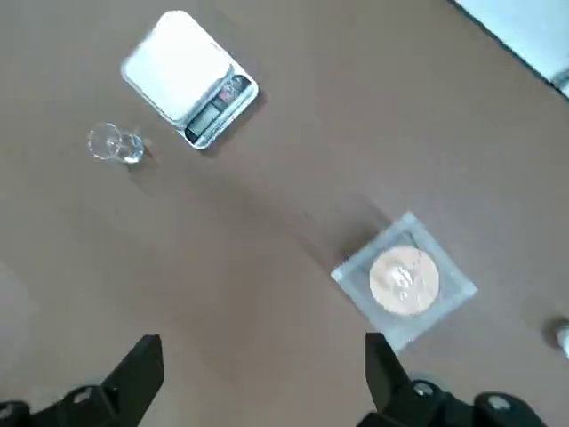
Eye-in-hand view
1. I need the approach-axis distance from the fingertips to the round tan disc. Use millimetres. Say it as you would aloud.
two hundred fifty-eight millimetres
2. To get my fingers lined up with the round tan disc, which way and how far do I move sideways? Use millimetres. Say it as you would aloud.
right: one hundred fifty-one millimetres
